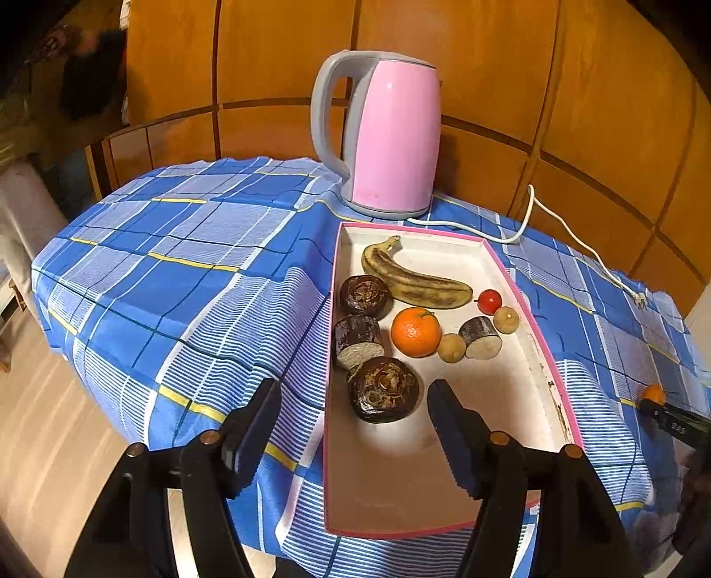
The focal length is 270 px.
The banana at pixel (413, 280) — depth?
24.1 centimetres.
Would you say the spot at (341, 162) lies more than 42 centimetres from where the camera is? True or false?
False.
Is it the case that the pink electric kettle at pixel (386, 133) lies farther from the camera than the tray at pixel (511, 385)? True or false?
True.
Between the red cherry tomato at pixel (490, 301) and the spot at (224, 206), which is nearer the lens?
The red cherry tomato at pixel (490, 301).
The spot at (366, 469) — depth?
15.1 centimetres.
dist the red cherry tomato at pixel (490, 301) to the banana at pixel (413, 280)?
8.2 centimetres.
